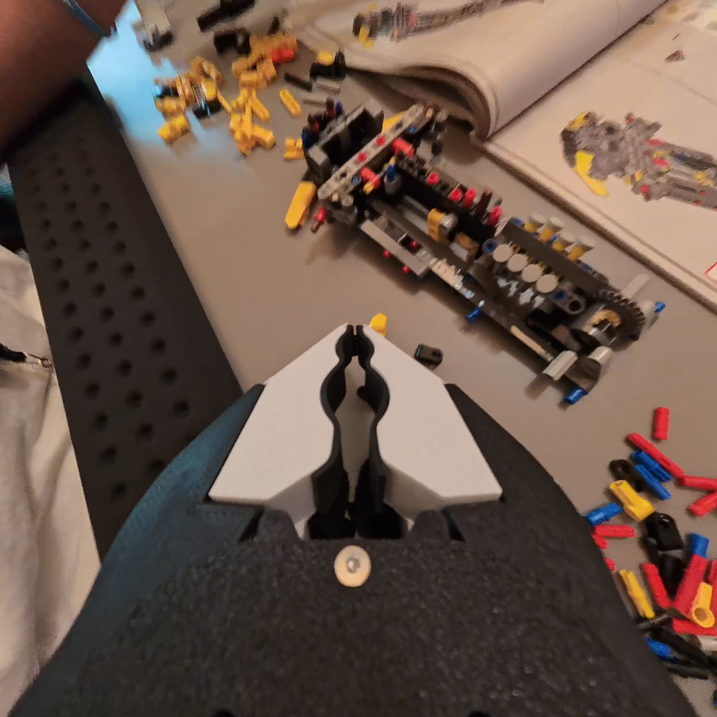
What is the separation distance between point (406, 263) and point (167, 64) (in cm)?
34.1

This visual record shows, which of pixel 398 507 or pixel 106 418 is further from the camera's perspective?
pixel 106 418

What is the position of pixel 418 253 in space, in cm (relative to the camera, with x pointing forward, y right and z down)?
(18.1, 3.6, -6.3)

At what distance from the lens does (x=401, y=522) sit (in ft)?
0.494

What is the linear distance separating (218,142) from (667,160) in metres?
0.320

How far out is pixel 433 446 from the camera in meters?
0.075

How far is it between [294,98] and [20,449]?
315mm

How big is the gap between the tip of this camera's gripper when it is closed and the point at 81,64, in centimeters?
36.1

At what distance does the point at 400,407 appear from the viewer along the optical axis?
0.087 meters

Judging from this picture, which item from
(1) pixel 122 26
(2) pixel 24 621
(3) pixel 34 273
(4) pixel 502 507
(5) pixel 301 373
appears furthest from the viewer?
(1) pixel 122 26

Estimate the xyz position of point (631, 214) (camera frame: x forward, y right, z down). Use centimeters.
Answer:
(17.7, 16.0, -8.4)

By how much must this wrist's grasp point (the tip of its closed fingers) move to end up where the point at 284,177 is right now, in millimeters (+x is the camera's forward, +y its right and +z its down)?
(79, -56, -124)

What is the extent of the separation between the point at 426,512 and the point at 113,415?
0.189 metres

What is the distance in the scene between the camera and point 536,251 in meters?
0.151

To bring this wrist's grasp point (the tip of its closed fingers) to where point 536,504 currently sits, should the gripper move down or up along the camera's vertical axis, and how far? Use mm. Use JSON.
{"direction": "down", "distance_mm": 45}

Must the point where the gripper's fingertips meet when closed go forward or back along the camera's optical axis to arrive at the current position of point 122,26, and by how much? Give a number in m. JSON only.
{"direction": "forward", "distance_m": 0.181}

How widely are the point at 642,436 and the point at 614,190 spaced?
0.479 ft

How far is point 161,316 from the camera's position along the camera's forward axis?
0.612ft

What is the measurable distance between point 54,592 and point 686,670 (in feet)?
0.974

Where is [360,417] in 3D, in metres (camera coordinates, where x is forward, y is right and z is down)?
(0.171, 0.001, 0.034)

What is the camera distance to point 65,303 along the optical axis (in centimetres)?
20.1

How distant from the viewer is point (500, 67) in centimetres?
18.3

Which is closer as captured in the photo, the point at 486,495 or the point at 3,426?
the point at 486,495

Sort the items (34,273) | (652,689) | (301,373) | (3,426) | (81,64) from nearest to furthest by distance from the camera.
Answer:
(652,689)
(301,373)
(3,426)
(34,273)
(81,64)

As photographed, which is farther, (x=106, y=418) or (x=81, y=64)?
(x=81, y=64)

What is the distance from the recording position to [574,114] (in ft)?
0.661

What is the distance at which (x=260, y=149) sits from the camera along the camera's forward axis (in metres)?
0.244
